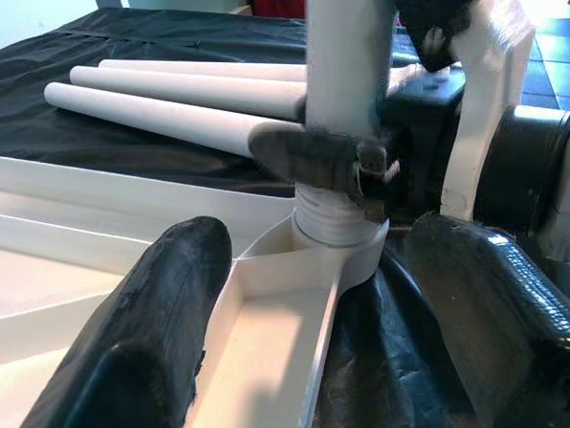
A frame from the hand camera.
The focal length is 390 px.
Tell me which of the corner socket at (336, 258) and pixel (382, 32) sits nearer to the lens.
pixel (382, 32)
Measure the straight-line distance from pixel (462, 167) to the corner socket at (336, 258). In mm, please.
91 millimetres
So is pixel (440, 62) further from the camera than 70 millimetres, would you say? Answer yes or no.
yes
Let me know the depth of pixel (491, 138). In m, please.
0.134 metres
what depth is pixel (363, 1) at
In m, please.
0.149 metres
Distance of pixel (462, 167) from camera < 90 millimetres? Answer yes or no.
no
